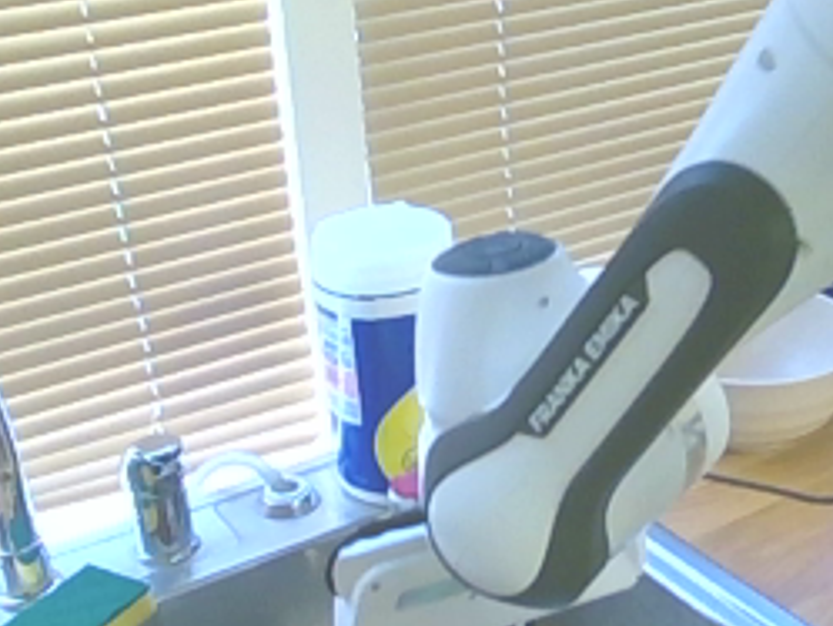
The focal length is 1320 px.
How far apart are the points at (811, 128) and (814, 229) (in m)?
0.038
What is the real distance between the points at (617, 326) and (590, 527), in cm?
10.5
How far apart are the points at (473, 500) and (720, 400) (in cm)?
15.5
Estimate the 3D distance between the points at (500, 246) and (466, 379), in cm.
7.3
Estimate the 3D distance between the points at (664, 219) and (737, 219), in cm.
3.0
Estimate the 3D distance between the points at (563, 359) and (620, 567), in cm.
31.2
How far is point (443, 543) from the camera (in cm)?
61.5
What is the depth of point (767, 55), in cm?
50.8
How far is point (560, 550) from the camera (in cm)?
58.6
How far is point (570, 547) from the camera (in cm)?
58.6
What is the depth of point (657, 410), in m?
0.539
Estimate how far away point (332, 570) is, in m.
0.752
